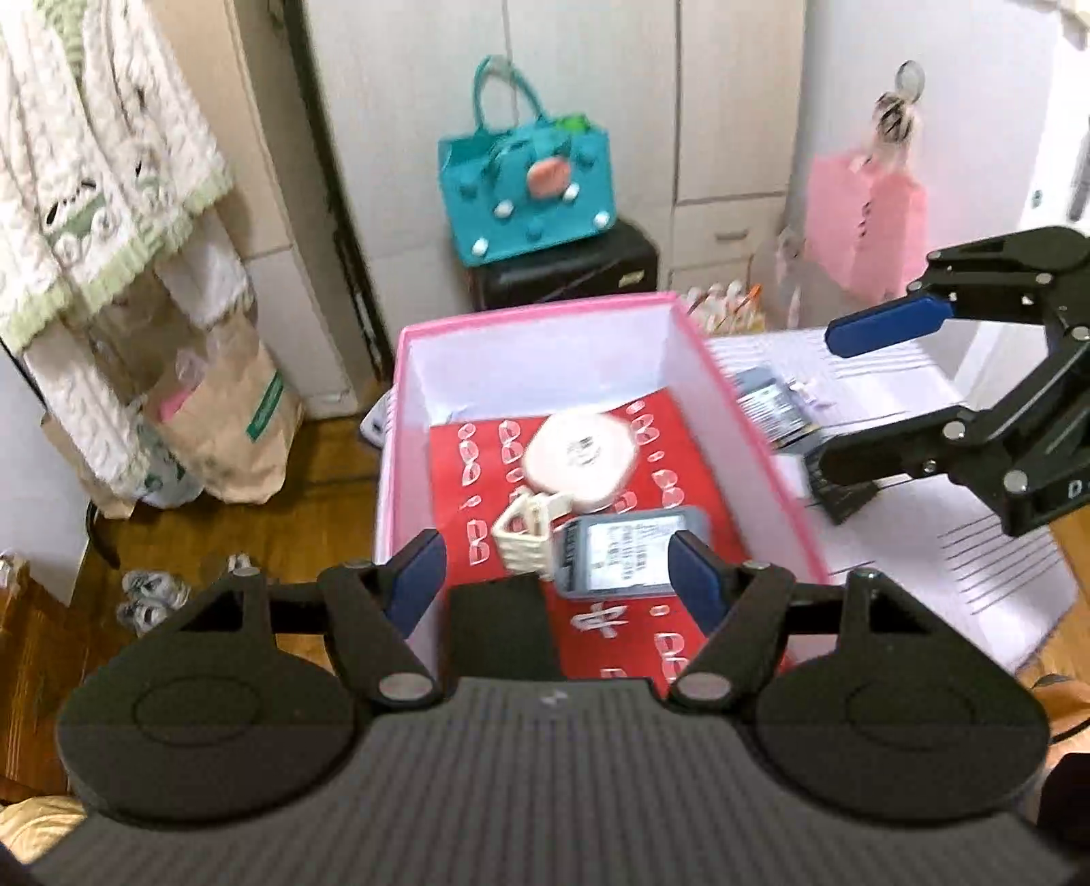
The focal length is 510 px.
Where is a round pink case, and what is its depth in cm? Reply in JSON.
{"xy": [582, 457], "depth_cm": 35.0}
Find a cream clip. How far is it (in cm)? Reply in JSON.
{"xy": [528, 532], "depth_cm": 30.1}
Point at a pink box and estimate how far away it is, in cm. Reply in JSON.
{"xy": [740, 429], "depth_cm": 28.7}
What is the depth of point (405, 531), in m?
0.260
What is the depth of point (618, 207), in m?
1.058
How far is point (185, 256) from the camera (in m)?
0.810
